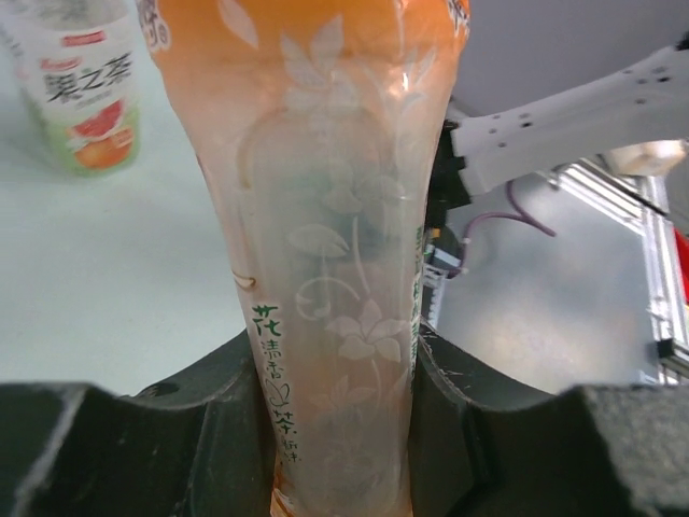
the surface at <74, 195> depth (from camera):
40 centimetres
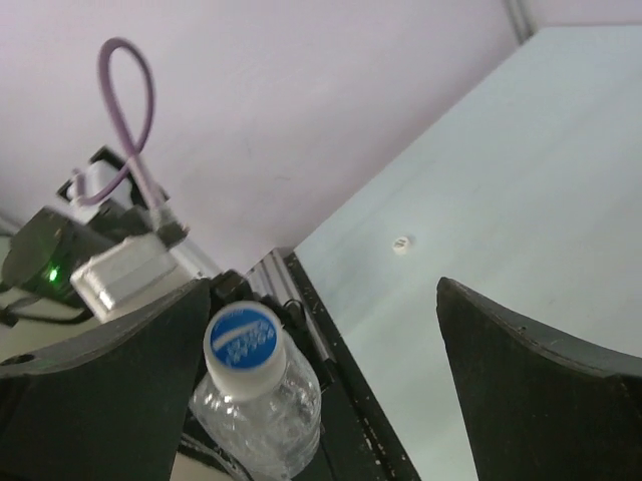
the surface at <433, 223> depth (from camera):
64 centimetres
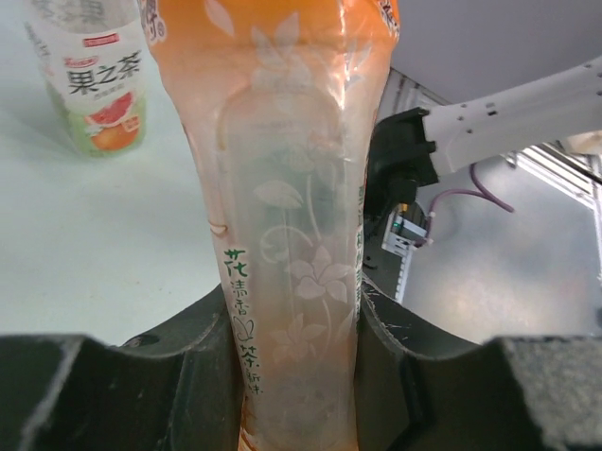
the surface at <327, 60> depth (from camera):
7 centimetres
